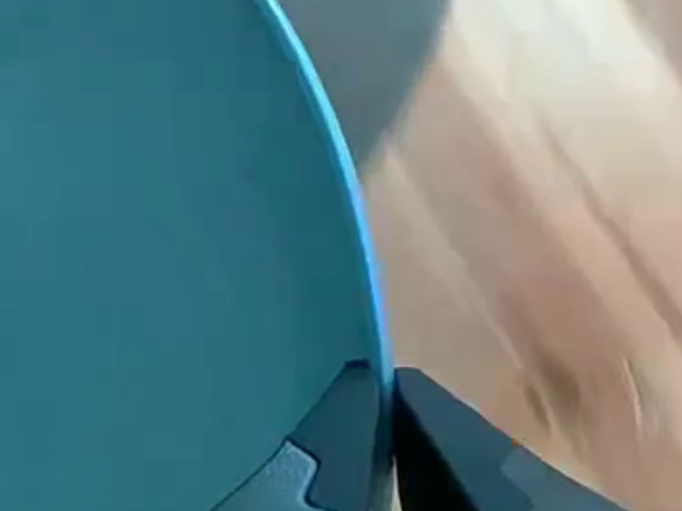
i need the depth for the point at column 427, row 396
About 89 millimetres
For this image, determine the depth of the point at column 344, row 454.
About 70 millimetres
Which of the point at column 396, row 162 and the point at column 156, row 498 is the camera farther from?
The point at column 396, row 162
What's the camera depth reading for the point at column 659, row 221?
About 198 millimetres
